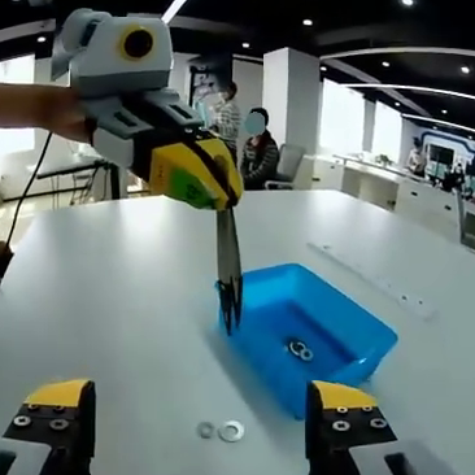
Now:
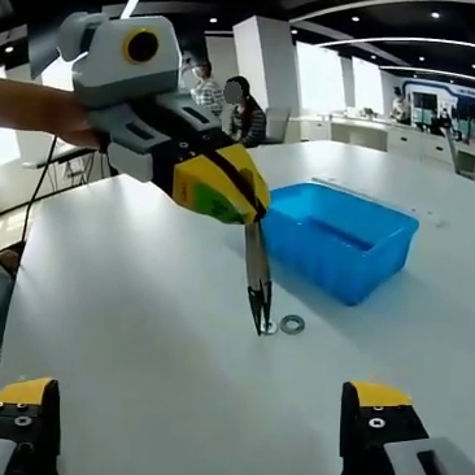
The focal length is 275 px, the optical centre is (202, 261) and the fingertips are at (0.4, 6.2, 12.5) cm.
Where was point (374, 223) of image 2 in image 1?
[352, 327]
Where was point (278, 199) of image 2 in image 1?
[257, 280]
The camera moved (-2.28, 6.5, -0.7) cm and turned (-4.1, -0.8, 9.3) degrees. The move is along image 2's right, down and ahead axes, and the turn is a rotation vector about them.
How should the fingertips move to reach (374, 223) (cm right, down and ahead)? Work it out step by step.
Match in image 1: (352, 327)
Lens distortion: too large to triangulate
Depth by eye ≈ 26.5 cm
Right of the camera ≈ 19.5 cm
Down from the camera ≈ -4.3 cm
Offset = (right, down, depth) − fingertips = (19.5, -4.3, 26.5) − (0.4, 6.2, 12.5) = (19.1, -10.5, 14.0) cm
Would closing now pinch that exact spot? no
